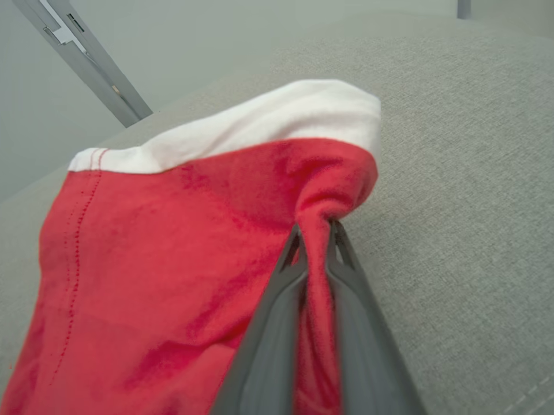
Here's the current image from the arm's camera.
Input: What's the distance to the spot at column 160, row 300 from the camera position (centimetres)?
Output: 11.5
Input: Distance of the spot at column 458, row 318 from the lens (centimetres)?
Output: 11.6
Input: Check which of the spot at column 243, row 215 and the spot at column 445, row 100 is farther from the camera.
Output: spot at column 445, row 100
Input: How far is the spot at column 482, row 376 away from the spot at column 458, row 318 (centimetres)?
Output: 2.3
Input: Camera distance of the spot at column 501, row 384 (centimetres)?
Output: 9.8
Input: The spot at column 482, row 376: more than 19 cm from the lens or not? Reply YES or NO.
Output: NO
